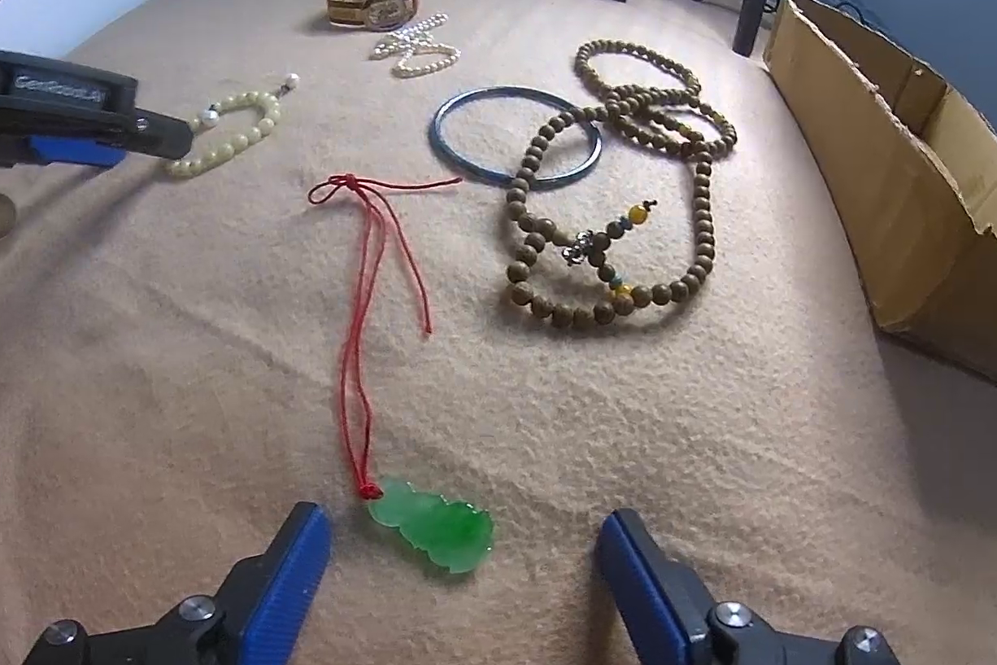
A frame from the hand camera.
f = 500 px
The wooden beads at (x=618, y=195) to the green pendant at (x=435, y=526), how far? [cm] 13 cm
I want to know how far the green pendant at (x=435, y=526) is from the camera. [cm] 12 cm
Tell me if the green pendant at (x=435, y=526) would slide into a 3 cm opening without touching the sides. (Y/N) Y
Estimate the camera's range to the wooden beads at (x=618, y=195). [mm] 170 mm
